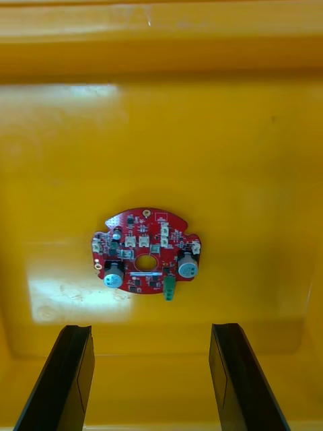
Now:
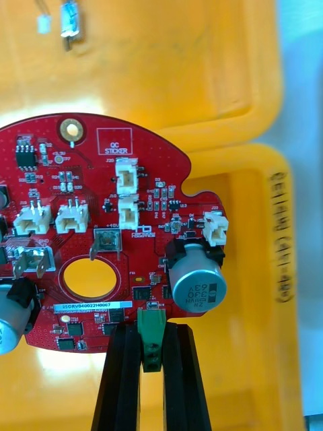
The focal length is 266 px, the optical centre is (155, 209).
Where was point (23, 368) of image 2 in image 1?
[74, 269]
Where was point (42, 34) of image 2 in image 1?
out of view
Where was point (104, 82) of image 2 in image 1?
out of view
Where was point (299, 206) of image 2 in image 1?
out of view
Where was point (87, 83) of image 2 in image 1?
out of view
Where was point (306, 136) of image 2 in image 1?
out of view
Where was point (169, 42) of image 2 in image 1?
out of view
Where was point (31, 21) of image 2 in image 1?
out of view
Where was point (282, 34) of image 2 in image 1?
out of view
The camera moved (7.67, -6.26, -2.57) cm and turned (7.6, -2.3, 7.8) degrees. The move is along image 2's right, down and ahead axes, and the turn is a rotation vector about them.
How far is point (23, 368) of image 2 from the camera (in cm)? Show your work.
In image 1: (74, 269)
Lens distortion: small
Corrected for the turn = (74, 269) rotated by (-7.6, 2.3, -7.8) degrees = (94, 317)
Parallax in x = 94 − 23 = 71 px
Pixels from centre = 94 − 155 = -61 px
Depth = (focal length × move right − pixels from centre × move ahead) / parallax = (266 × 7.67 − (-61) × (-2.57)) / 71 = (2040.22 − 156.77) / 71 = 1883.45 / 71 = 26.5 cm
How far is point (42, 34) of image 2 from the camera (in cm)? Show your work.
In image 1: out of view, so can't triangulate
Depth by eye ≈ 19.8 cm
